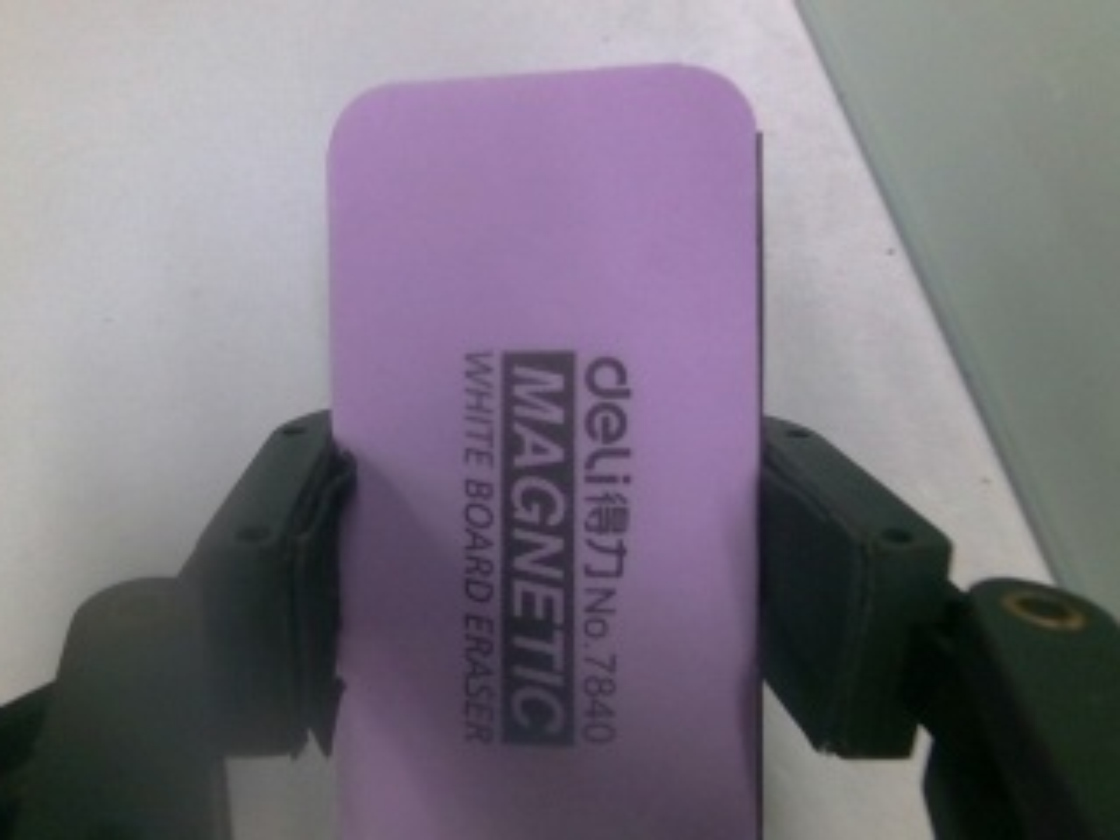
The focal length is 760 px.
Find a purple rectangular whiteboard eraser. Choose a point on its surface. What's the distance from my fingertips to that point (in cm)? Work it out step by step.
Where the fingertips would meet: at (527, 463), depth ≈ 11.2 cm
Purple rectangular whiteboard eraser: at (544, 197), depth ≈ 8.4 cm
Ahead = object depth - fingertip depth = 8.4 - 11.2 = -2.8 cm
Right of the fingertips ≈ 0.0 cm
Down from the fingertips ≈ -3.1 cm
Distance = sqrt(ahead^2 + right^2 + down^2) = sqrt((-2.8)^2 + 0.0^2 + (-3.1)^2) = 4.2 cm
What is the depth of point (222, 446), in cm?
14.2
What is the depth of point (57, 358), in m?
0.15
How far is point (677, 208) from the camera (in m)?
0.08
